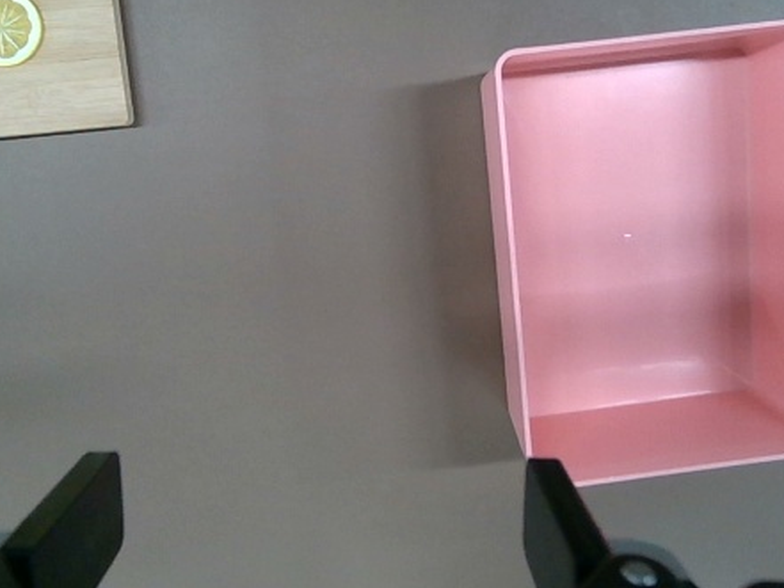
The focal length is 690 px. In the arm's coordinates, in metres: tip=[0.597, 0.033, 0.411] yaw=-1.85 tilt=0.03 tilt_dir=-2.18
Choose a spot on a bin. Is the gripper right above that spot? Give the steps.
Bin: at (507, 256)
Spot straight below the gripper: (343, 233)
Gap right in the picture ≈ 0.120 m
Gap up in the picture ≈ -0.009 m
Picture right, in the arm's axes = (cos(yaw), sin(yaw)) = (cos(-1.85), sin(-1.85)) = (-0.276, -0.961)
Picture up, in the arm's axes = (-sin(yaw), cos(yaw)) = (0.961, -0.276)
Move = gap right * picture right + gap up * picture up = 0.120 * (-0.276, -0.961) + (-0.009) * (0.961, -0.276) = (-0.042, -0.113) m
Goal = tip + move = (0.597, 0.033) + (-0.042, -0.113) = (0.555, -0.080) m
Length of the move = sqrt((-0.042)^2 + (-0.113)^2) = 0.121 m
Lined up (within 0.02 m)? 0.121 >= 0.02, so no
